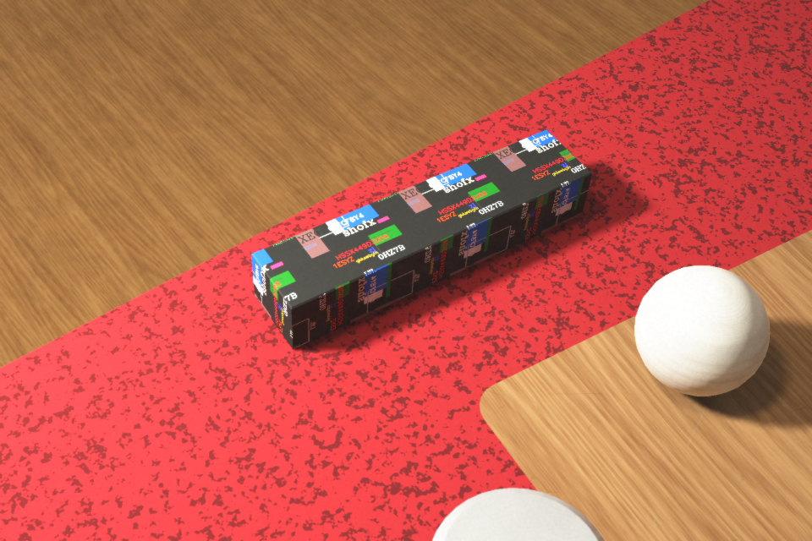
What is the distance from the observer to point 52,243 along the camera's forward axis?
1.831 meters

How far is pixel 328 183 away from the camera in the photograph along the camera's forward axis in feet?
6.422

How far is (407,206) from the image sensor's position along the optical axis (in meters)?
0.601

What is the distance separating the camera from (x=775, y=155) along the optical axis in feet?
2.292

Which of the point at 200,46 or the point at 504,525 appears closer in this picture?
the point at 504,525

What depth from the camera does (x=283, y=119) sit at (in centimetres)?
206.1

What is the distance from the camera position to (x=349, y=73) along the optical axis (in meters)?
2.160

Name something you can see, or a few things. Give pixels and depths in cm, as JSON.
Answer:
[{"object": "box", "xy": [417, 237], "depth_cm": 58.7}]

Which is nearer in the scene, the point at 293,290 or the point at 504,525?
the point at 504,525

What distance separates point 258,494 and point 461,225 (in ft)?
0.595

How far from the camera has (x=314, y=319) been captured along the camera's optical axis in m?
0.568

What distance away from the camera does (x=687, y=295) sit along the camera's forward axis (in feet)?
1.751

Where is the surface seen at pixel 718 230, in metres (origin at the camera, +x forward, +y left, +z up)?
(0.652, -0.187, 0.024)

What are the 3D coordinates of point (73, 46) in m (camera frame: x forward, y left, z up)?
(2.165, 0.661, 0.444)

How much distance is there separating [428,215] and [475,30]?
5.727 ft

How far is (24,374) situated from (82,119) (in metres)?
1.563

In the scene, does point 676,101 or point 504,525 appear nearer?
point 504,525

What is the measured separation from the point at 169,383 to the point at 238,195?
54.74 inches
